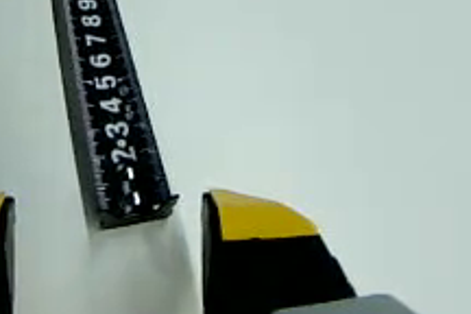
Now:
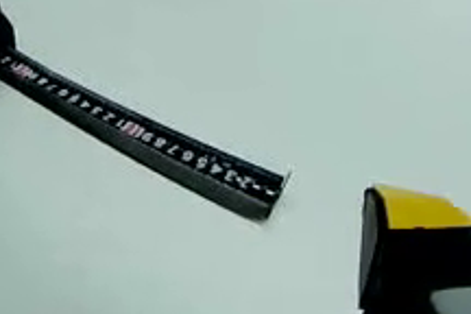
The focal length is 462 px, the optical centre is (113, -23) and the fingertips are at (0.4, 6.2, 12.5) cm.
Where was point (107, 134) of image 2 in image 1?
out of view
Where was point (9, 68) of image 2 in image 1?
out of view
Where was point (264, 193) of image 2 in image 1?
[134, 198]
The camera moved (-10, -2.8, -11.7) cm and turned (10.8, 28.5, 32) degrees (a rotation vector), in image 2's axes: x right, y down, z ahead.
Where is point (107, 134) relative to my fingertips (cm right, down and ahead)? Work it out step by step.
Same point in image 1: out of view, so can't triangulate
Estimated depth ~ 28.7 cm
Right of the camera ~ -0.4 cm
Down from the camera ~ 10.2 cm
Offset = (right, down, depth) - fingertips = (-0.4, 10.2, 28.7) - (0.4, 6.2, 12.5) = (-0.8, 4.0, 16.2) cm
Between the fingers? no
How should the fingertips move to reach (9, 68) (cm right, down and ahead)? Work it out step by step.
Same point in image 1: out of view, so can't triangulate
Estimated depth ~ 33.8 cm
Right of the camera ~ -7.8 cm
Down from the camera ~ 6.9 cm
Offset = (right, down, depth) - fingertips = (-7.8, 6.9, 33.8) - (0.4, 6.2, 12.5) = (-8.2, 0.7, 21.3) cm
Between the fingers? no
